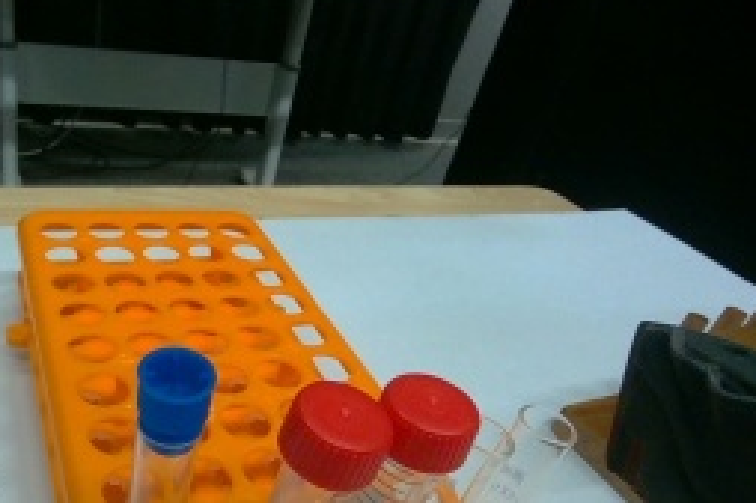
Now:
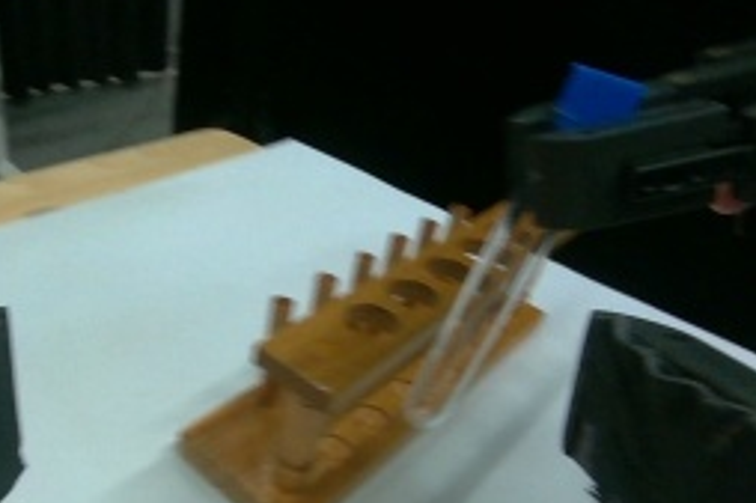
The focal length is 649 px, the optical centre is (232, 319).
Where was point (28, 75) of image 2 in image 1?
[303, 120]
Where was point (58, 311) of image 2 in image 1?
[432, 292]
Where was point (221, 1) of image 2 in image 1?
[526, 80]
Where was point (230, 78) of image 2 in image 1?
[513, 154]
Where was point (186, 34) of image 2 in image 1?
[478, 105]
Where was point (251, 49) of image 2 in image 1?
[545, 130]
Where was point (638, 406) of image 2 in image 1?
on the gripper
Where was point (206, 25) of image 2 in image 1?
[503, 100]
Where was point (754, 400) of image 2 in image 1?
on the gripper
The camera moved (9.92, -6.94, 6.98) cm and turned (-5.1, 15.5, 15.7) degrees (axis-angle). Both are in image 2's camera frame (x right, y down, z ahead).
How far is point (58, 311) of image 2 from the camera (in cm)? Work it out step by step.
Same point in image 1: (432, 292)
Lens distortion: small
Without the rotation = (432, 292) rotated by (5.1, -15.5, -15.7) degrees = (232, 208)
Disparity in x = 232 - 58 = 174 px
Pixels from centre = 232 - 232 = 0 px
Depth = (focal length · move right - pixels from centre · move ahead) / disparity = (649 · 9.92 - 0 · 6.98) / 174 = (6438.08 - 0) / 174 = 6438.08 / 174 = 37.0 cm
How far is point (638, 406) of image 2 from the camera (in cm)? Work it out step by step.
Same point in image 1: it moves with the camera, so can't triangulate
Depth ≈ 7.7 cm
